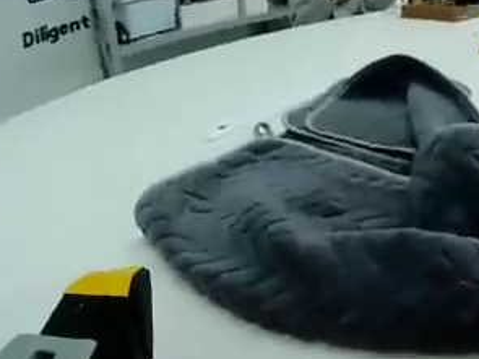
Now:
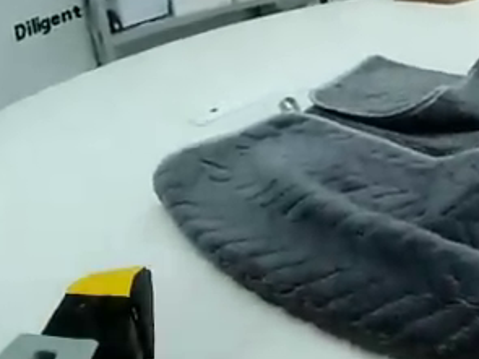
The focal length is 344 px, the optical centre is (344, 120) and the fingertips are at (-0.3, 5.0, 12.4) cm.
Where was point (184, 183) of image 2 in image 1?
[167, 215]
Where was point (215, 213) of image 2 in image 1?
[200, 245]
